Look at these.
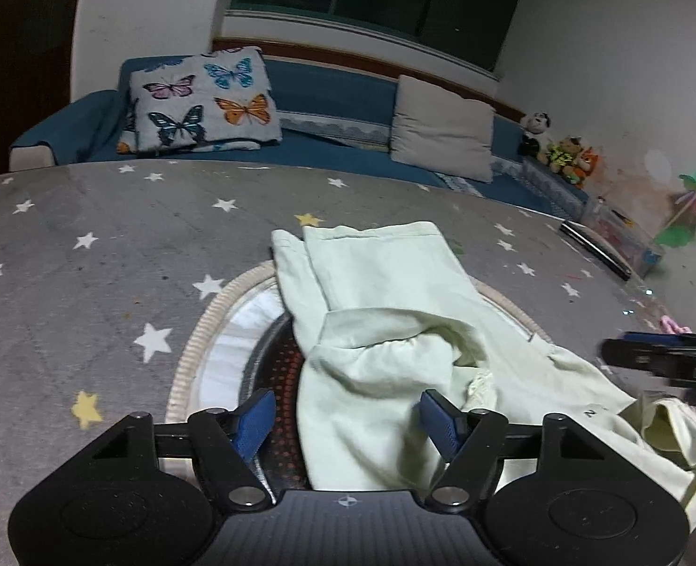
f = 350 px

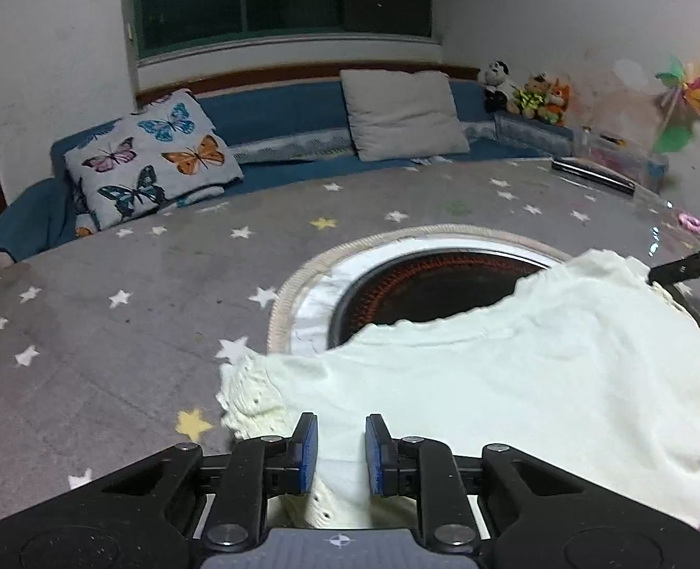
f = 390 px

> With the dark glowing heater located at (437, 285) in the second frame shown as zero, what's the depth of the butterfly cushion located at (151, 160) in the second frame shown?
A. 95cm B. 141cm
A
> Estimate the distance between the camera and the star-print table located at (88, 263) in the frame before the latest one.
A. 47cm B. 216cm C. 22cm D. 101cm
C
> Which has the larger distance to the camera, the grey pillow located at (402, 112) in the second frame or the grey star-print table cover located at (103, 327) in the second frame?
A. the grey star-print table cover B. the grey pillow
B
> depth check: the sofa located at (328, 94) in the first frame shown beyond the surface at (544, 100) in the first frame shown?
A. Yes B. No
B
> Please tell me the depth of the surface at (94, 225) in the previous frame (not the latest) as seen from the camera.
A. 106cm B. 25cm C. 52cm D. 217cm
B
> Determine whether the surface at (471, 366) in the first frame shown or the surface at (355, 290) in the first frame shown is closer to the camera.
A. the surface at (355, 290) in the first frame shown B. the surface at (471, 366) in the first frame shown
B
